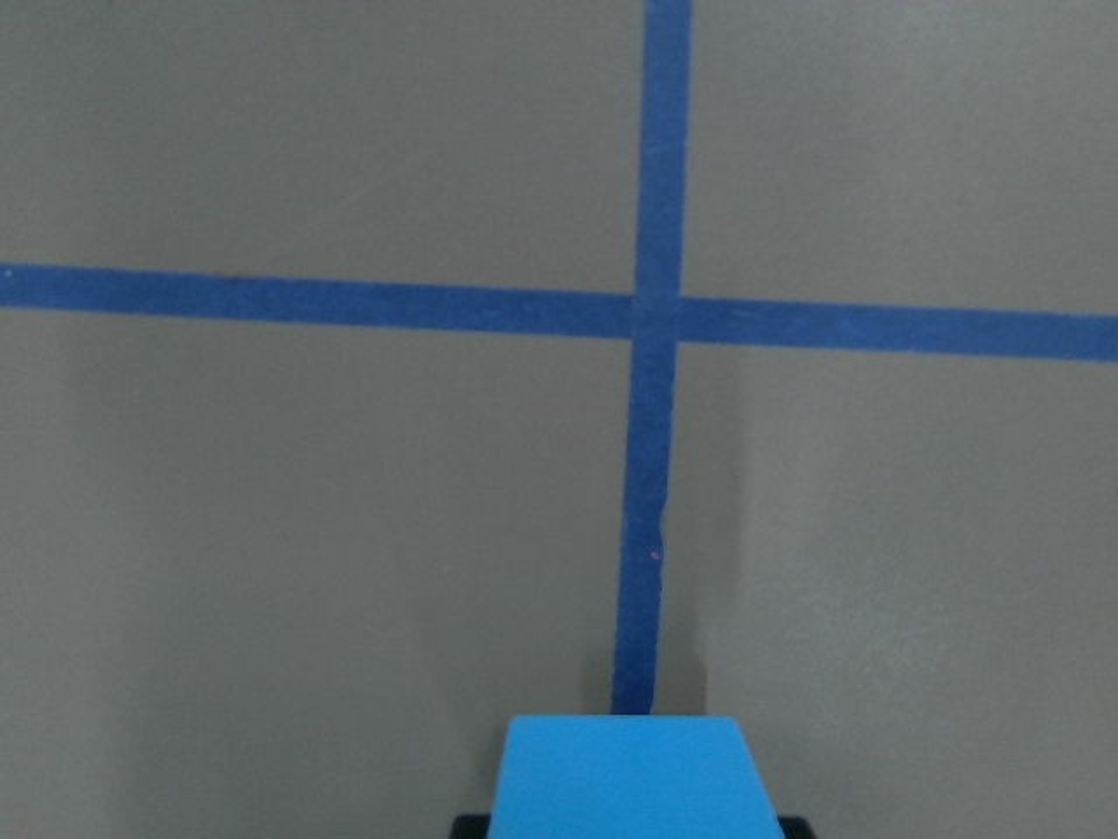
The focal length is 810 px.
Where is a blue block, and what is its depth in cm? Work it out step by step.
Location: (580, 776)
Edges: (500, 777), (757, 777)
Apparent size = 757 - 500 = 257 px
Actual size ≈ 4.7 cm
Depth = focal length × actual size / apparent size = 810 × 4.7 / 257 = 14.8 cm
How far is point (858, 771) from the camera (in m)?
0.205
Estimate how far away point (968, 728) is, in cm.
20.2
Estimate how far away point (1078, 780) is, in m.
0.201
